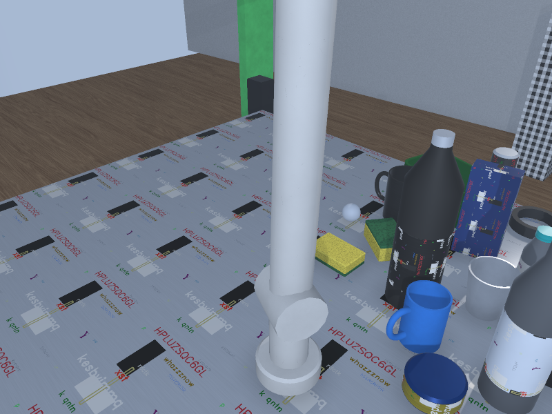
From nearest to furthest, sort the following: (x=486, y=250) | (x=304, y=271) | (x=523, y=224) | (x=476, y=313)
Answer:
(x=304, y=271) → (x=476, y=313) → (x=486, y=250) → (x=523, y=224)

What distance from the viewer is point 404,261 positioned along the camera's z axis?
0.751 meters

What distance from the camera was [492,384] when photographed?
2.084 feet

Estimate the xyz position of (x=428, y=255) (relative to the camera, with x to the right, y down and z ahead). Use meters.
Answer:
(0.236, 0.075, 0.727)

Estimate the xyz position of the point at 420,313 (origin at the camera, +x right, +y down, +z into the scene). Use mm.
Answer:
(211, 155, 684)

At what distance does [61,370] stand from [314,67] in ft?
1.887

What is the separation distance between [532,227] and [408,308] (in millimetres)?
448

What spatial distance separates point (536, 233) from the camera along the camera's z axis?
0.753m

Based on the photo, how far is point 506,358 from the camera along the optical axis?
600mm

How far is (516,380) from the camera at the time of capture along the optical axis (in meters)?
0.603

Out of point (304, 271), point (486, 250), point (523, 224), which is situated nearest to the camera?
point (304, 271)

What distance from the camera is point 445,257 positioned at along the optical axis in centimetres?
74.5

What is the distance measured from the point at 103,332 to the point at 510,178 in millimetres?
734

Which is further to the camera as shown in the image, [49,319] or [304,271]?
[49,319]

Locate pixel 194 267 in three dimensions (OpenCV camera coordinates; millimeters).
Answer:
(-155, 115, 897)

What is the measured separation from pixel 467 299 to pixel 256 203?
505 millimetres

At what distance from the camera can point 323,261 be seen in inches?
35.54

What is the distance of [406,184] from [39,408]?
607 millimetres

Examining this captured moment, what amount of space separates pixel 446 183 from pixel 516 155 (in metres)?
0.443

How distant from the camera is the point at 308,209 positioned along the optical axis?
520 mm

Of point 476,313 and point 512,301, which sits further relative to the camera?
point 476,313

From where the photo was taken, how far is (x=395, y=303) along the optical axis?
80.4 cm
